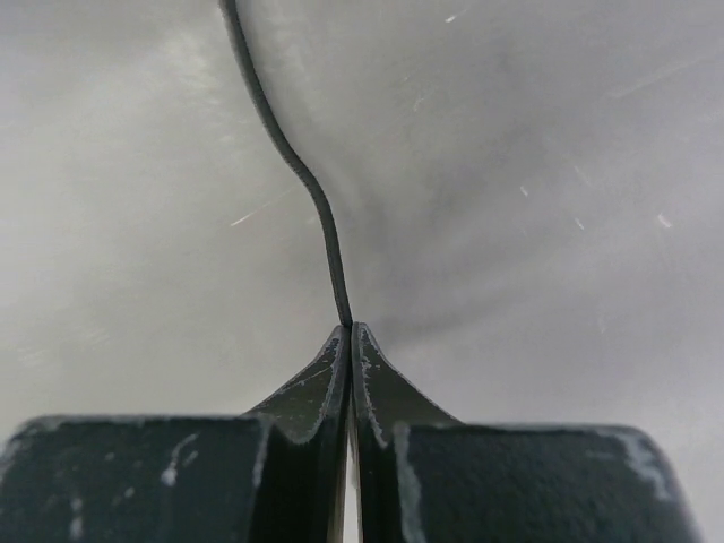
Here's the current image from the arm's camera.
How far is the surface at (130, 387) from the surface at (401, 291)?
=> Approx. 4.6 in.
How far is the surface at (701, 295) from the surface at (198, 136)?
=> Approx. 7.6 in.
How far is the surface at (681, 171) from the surface at (458, 513)?
=> Approx. 6.6 in.
camera to the surface at (686, 317) distance pls
=> Approx. 6.8 in.
What's the camera's distance to the surface at (458, 513)?
=> Approx. 1.2 in.
How far is the surface at (401, 291) from where the picture was taken?
=> Approx. 6.5 in.
